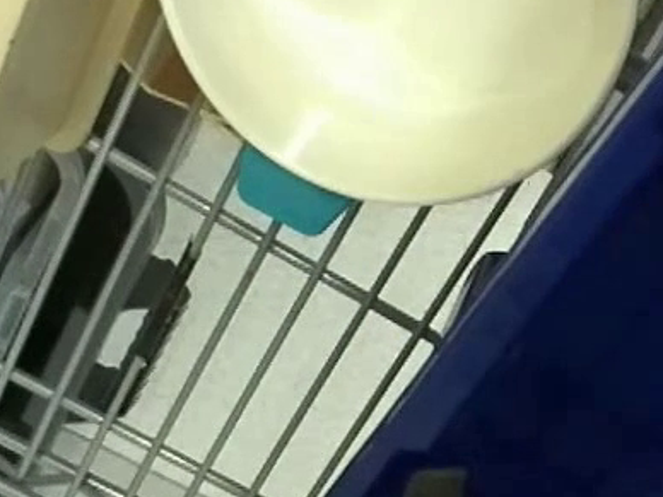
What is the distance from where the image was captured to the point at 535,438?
1.421 ft

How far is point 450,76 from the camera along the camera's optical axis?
15.87 inches

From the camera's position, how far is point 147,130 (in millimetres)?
470

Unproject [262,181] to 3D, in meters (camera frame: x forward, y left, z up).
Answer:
(0.375, 0.018, 0.019)

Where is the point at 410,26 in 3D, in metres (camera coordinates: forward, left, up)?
(0.402, -0.026, 0.069)

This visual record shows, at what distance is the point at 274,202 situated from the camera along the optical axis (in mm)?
376

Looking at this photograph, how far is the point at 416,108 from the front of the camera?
403 millimetres

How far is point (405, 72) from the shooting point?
406 millimetres

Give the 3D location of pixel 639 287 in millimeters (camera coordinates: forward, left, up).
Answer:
(399, -99, -12)

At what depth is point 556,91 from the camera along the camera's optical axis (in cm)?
37.9

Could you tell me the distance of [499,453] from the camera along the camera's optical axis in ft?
1.426

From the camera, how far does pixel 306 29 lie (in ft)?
1.326

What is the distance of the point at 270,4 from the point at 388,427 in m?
0.148
